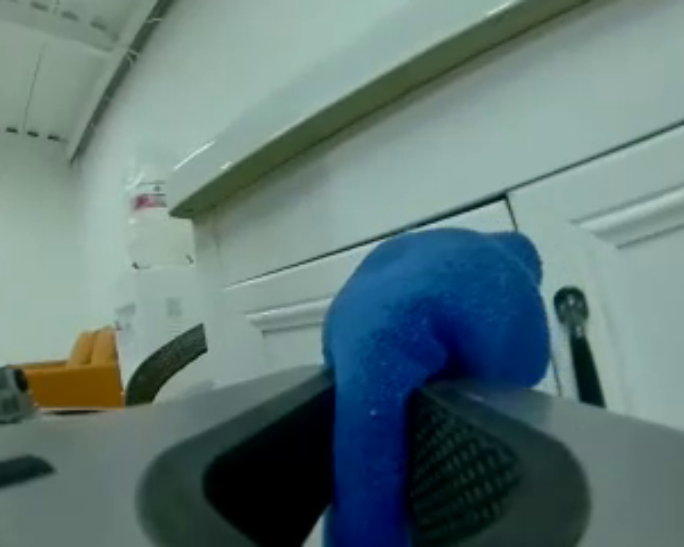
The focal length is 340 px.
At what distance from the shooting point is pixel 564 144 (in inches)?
6.38

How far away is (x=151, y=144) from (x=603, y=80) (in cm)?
147.0

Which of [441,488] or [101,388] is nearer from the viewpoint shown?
[441,488]

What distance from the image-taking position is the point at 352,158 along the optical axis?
0.254 metres

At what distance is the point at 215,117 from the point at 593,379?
154.8 centimetres

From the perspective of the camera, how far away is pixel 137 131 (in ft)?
6.629

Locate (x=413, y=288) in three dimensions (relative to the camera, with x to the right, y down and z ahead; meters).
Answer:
(0.019, 0.004, 0.090)

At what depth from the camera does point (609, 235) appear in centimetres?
15.4

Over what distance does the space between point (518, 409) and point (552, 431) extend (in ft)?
0.039

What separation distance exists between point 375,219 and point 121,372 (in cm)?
127.5

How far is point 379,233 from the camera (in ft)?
0.799

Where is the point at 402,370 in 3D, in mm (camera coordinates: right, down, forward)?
(15, 25, 88)

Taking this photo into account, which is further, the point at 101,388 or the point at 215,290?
the point at 101,388

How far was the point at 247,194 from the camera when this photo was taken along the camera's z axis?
33.6 centimetres

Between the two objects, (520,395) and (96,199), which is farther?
(96,199)

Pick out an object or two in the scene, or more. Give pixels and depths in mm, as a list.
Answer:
- cloth (406, 372): 89 mm

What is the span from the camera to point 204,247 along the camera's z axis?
0.389m

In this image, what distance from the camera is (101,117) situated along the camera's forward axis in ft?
9.031
